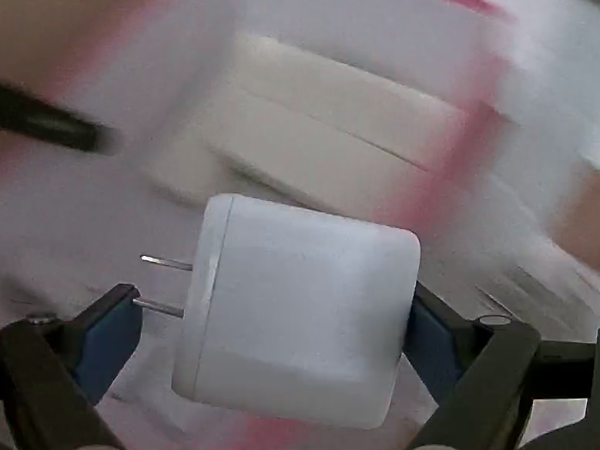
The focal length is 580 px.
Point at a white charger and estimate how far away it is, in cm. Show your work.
Position in the image: (294, 309)
Opposite edges: (273, 416), (314, 210)
Span in the image = sqrt((314 - 273)^2 + (416 - 210)^2) = 210 px
Actual span ≈ 4.8 cm
Distance from the camera = focal length * actual span / span in the image = 580 * 4.8 / 210 = 13.3 cm
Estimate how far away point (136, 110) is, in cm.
37.7
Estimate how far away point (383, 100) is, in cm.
37.9
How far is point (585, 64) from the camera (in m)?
0.348
